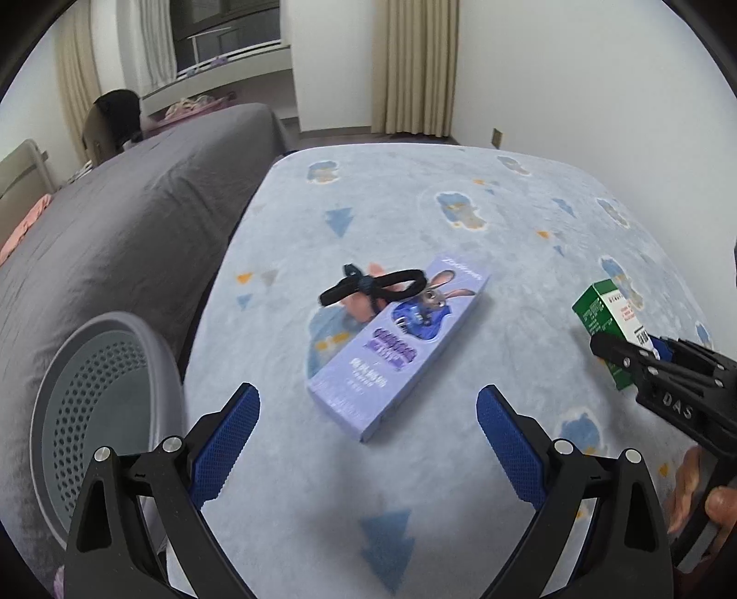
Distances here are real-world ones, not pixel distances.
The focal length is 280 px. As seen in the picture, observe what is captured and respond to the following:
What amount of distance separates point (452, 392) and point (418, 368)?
42mm

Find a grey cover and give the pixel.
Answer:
(115, 221)

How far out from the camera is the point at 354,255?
0.869 ft

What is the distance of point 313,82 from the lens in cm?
142.0

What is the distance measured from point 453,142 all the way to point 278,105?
1526mm

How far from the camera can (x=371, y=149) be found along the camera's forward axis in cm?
44.6

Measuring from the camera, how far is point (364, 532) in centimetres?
12.5

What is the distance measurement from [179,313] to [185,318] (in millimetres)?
20

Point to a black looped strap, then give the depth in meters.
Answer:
(373, 288), 0.191 meters

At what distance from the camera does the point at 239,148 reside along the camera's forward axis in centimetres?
70.3

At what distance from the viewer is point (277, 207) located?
0.327m

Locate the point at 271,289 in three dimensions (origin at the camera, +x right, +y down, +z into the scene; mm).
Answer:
(-87, -17, 241)

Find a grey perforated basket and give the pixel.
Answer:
(152, 341)

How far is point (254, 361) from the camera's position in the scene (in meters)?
0.196

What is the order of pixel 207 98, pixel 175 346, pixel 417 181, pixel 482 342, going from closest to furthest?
pixel 482 342 < pixel 417 181 < pixel 175 346 < pixel 207 98

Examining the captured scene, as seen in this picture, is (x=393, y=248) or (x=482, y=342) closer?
(x=482, y=342)

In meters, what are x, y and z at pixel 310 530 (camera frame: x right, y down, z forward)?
(-0.034, 0.128, 0.124)

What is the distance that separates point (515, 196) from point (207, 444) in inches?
16.96

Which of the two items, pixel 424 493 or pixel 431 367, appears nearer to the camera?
pixel 424 493

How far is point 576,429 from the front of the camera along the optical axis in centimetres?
15.3
